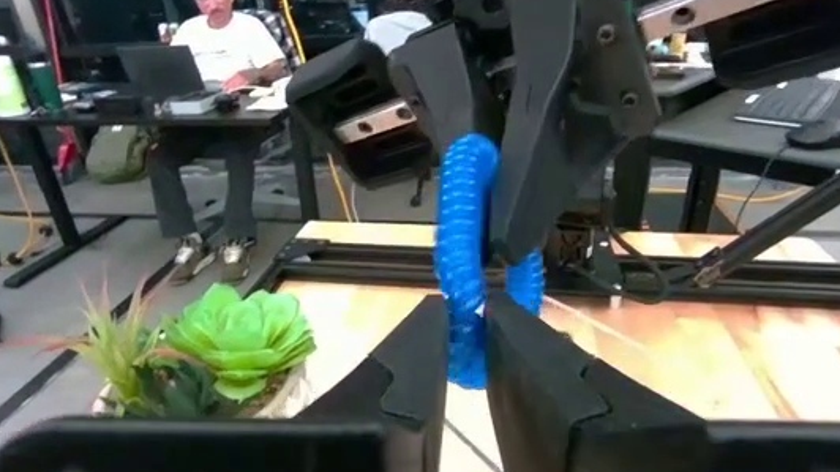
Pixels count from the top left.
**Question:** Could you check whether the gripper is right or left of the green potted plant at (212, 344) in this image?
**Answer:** Right

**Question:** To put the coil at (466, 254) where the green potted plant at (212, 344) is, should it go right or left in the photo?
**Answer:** Left

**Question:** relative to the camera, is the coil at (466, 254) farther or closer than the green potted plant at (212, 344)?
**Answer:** Closer

